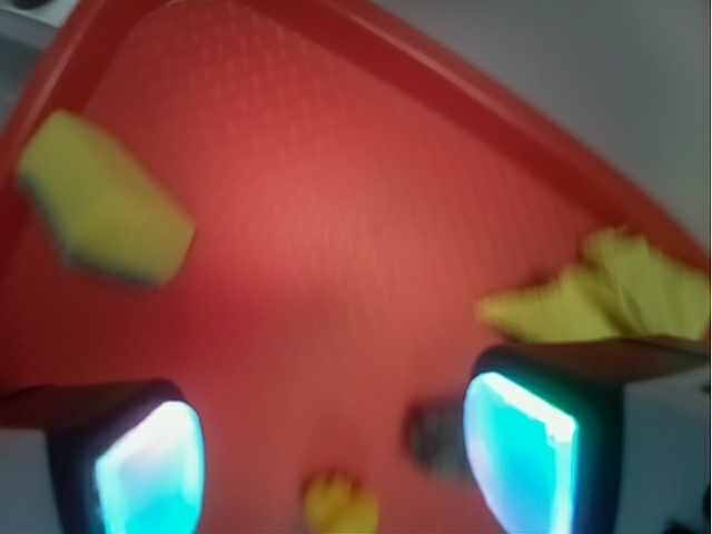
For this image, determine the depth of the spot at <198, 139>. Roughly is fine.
13 cm
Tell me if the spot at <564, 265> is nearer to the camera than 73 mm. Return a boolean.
False
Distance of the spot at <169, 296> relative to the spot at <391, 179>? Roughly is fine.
10 cm
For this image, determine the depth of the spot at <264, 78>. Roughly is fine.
14 cm
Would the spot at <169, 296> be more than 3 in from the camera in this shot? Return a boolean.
True
